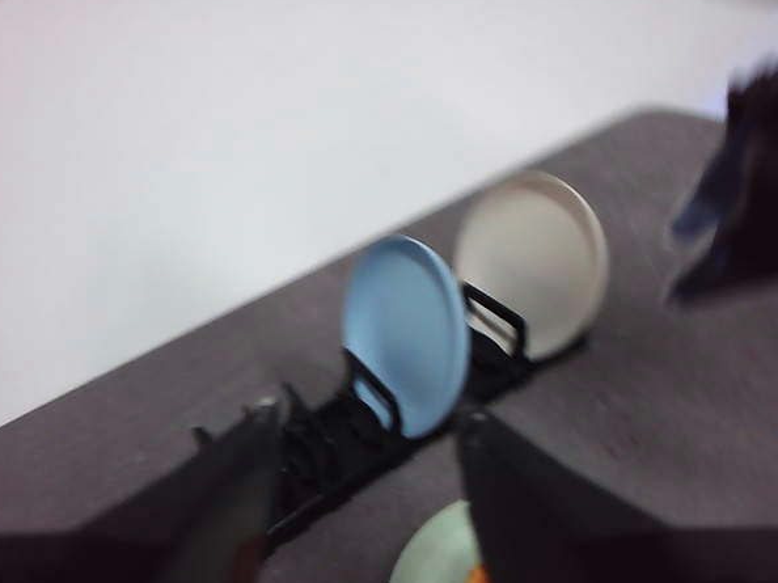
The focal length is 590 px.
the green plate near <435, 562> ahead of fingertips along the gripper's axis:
26.9 centimeters
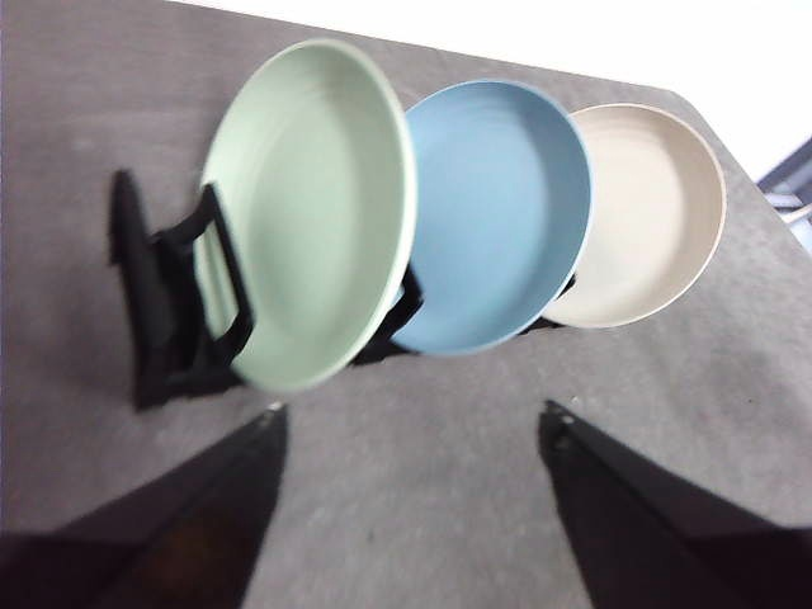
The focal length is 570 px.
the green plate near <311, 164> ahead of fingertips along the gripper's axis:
25.8 centimeters
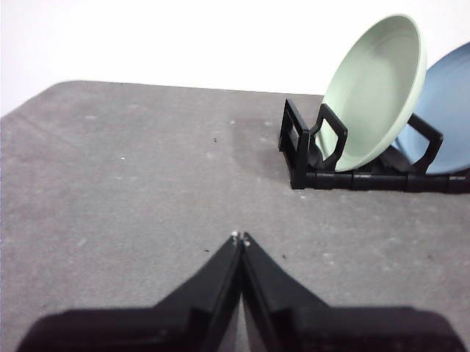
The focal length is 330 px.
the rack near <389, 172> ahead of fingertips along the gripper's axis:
28.9 centimeters
